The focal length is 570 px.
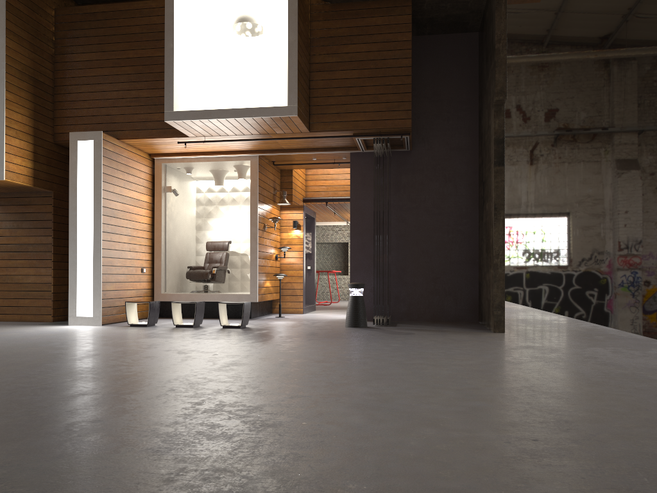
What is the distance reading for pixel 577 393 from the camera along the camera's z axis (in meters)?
3.76

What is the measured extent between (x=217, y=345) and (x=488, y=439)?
14.0ft

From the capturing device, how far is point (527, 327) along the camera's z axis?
28.9ft

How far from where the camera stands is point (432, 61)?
10075 millimetres

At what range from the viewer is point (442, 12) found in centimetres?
923

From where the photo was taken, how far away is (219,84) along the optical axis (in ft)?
32.9

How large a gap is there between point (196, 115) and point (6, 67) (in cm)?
304

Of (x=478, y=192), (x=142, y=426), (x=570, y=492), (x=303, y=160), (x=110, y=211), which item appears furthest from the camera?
(x=303, y=160)

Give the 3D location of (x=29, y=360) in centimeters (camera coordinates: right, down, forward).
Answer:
(-274, 78, 520)

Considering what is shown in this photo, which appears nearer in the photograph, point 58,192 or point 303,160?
point 58,192

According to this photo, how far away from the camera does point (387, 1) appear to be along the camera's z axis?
28.9 feet

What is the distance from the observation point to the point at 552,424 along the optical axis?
2945 millimetres

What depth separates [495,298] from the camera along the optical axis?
7.95 m

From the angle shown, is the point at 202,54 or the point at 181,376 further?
the point at 202,54

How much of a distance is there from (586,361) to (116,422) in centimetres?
412

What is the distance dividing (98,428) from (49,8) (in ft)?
30.3

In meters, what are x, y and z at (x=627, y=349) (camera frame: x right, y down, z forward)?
(3.20, 0.80, 6.10)

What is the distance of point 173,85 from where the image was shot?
8.35 meters

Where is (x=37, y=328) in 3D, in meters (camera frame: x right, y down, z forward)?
(-4.36, 0.80, 8.52)

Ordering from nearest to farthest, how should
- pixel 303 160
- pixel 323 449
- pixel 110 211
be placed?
pixel 323 449
pixel 110 211
pixel 303 160

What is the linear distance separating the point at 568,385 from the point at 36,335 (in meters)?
6.52

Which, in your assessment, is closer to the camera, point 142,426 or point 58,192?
point 142,426

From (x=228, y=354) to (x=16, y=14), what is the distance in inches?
271
